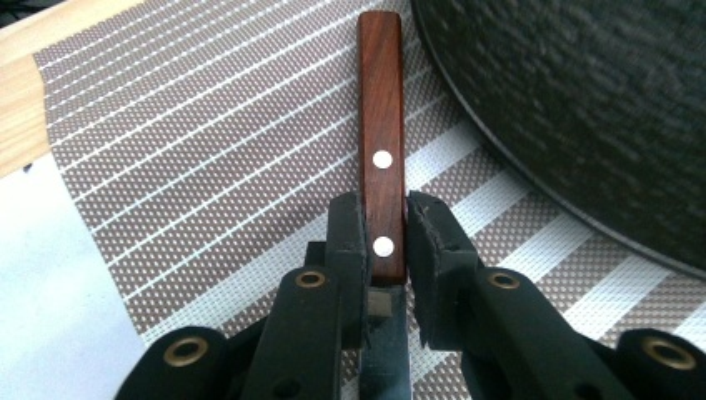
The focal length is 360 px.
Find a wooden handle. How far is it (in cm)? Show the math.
Location: (380, 149)
Edge pixels: (359, 149), (401, 148)
Apparent span = sqrt((401 - 359)^2 + (149 - 148)^2) = 42 px
Physical span ≈ 1.1 cm
Depth = focal length * physical span / apparent span = 360 * 1.1 / 42 = 9.4 cm
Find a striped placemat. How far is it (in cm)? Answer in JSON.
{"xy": [202, 89], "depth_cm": 13.4}
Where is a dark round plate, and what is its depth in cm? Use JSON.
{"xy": [575, 75], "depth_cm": 12.5}
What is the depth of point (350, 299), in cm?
7.2
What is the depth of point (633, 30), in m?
0.134
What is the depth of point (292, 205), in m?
0.119
